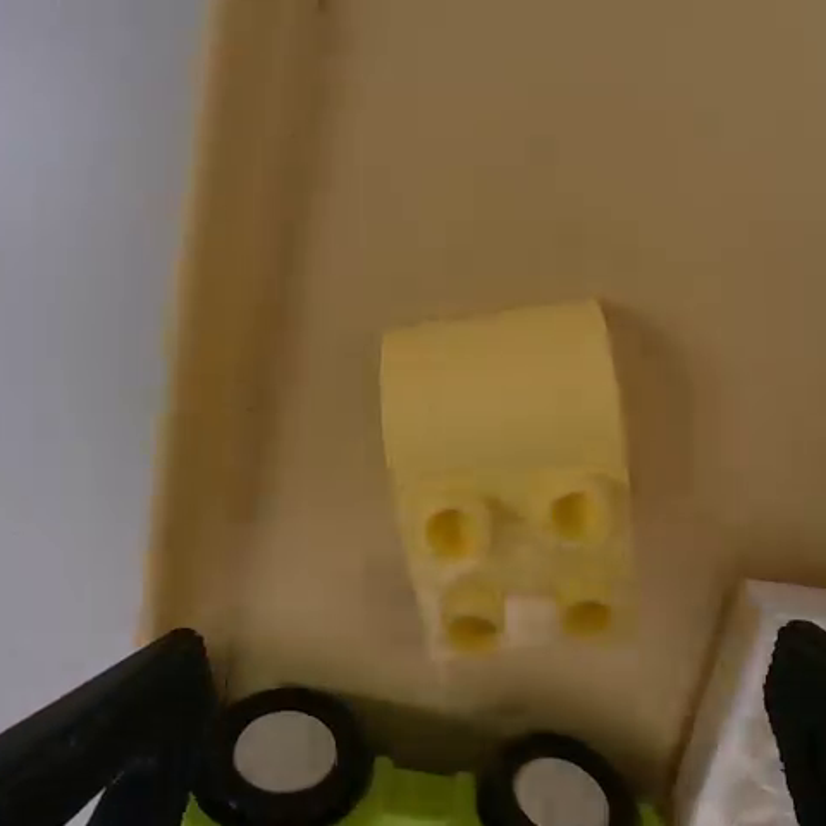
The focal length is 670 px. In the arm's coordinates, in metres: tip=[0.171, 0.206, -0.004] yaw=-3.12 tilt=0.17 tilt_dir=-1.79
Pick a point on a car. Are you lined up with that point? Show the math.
Car: at (288, 758)
Where the gripper would land: (489, 632)
Error right in the picture ≈ -0.035 m
Error up in the picture ≈ -0.029 m
Picture right, in the arm's axes = (cos(yaw), sin(yaw)) = (cos(-3.12), sin(-3.12)) = (-1.000, -0.022)
Picture up, in the arm's axes = (-sin(yaw), cos(yaw)) = (0.022, -1.000)
Move = error right × picture right + error up × picture up = -0.035 × (-1.000, -0.022) + (-0.029) × (0.022, -1.000) = (0.034, 0.030) m
New position = tip + move = (0.171, 0.206) + (0.034, 0.030) = (0.205, 0.236) m
Length of the move = √(0.034² + 0.030²) = 0.045 m
Lined up (within 0.02 m)? 0.045 ≥ 0.02, so no
